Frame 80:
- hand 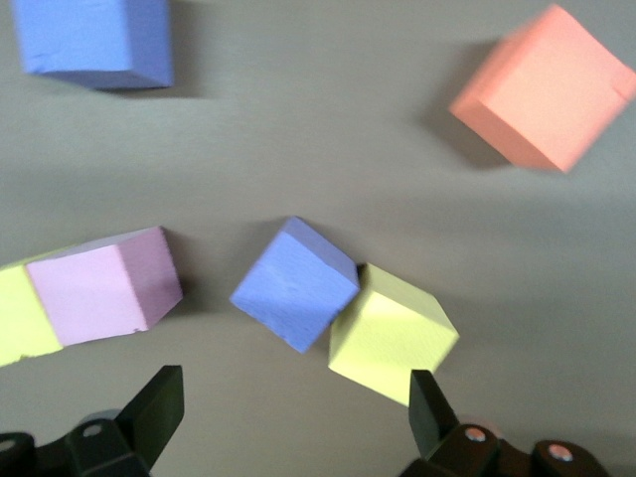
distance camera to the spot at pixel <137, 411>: 0.12 m
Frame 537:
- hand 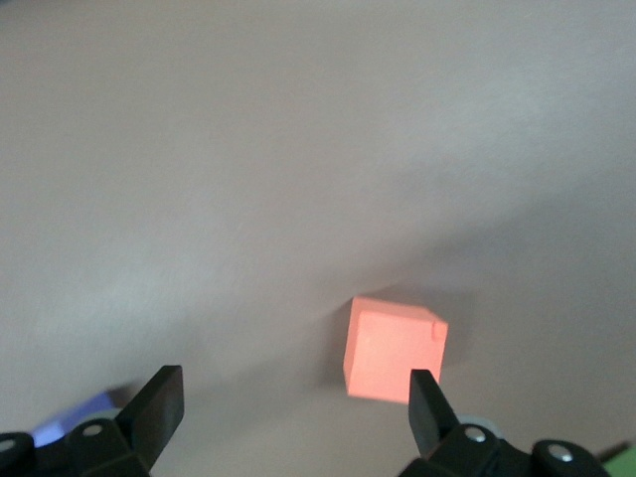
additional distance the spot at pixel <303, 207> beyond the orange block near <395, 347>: 0.06 m
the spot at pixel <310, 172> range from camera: 0.32 m
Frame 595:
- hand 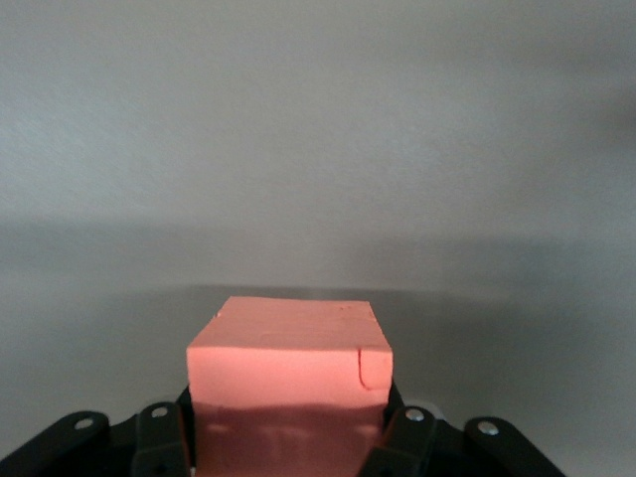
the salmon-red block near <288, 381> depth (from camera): 0.11 m
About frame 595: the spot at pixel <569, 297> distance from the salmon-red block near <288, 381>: 0.23 m
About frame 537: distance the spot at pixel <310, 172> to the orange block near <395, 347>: 0.16 m
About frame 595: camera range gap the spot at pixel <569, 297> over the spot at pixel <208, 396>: 0.14 m
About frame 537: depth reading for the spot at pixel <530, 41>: 0.32 m
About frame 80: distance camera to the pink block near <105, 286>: 0.24 m
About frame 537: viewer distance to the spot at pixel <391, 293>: 0.33 m
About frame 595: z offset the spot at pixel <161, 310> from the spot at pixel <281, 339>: 0.11 m
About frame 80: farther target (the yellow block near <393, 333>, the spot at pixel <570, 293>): the spot at pixel <570, 293>
